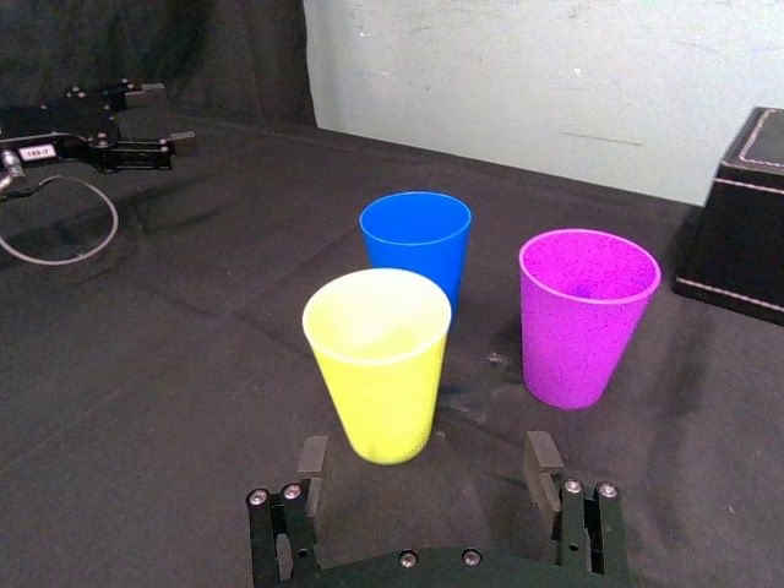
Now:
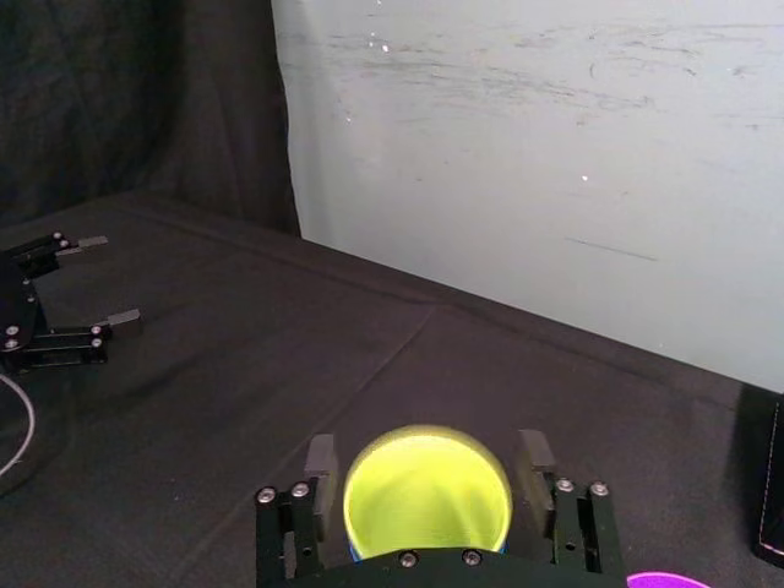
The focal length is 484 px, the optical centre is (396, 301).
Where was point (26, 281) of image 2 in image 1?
[106, 106]
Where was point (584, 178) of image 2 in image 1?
[577, 70]
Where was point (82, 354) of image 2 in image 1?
[153, 159]
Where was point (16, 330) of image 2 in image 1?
[104, 135]
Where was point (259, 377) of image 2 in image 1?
[288, 210]
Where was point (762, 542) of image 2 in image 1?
[679, 277]
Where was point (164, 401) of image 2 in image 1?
[212, 225]
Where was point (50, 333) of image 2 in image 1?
[130, 141]
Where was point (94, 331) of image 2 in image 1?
[162, 142]
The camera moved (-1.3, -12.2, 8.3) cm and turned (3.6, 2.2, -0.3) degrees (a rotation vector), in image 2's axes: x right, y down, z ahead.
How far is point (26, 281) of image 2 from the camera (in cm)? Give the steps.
Match in image 1: (106, 106)
Lens distortion: small
Without the rotation = (106, 106) rotated by (-3.6, -2.2, 0.3) degrees = (88, 135)
Parallax in y = 135 - 281 = -146 px
Pixels from centre = 135 - 301 = -166 px
Depth = (focal length * move down - pixels from centre * move ahead) / parallax = (484 * (-12.2) - (-166) * 8.3) / (-146) = (-5904.8 - (-1377.8)) / (-146) = -4527 / (-146) = 31.0 cm
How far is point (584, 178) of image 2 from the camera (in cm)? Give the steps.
Match in image 1: (577, 70)
Lens distortion: small
Without the rotation = (577, 70) rotated by (-3.6, -2.2, 0.3) degrees = (553, 110)
Parallax in y = 110 - 178 = -68 px
Pixels from centre = 110 - 301 = -191 px
Depth = (focal length * move down - pixels from centre * move ahead) / parallax = (484 * (-12.2) - (-191) * 8.3) / (-68) = (-5904.8 - (-1585.3)) / (-68) = -4319.5 / (-68) = 63.5 cm
